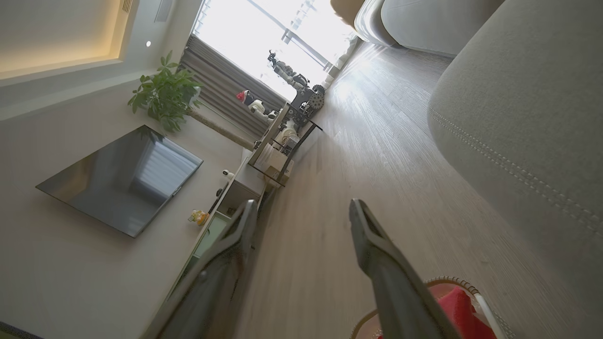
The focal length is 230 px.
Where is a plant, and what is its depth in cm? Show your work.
Location: (165, 93)
Edge pixels: (145, 74), (187, 114)
Size in pixels = √((187 - 145)² + (114 - 74)²) = 58 px
Physical size ≈ 85.0 cm
Depth = focal length × physical size / size in pixels = 230 × 85.0 / 58 = 337.1 cm
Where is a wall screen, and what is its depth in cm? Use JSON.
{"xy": [120, 179], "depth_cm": 214.9}
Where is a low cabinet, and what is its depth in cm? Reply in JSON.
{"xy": [235, 188], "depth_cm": 243.8}
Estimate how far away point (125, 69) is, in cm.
318.0
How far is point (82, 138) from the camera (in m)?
2.353
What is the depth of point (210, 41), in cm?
375.7
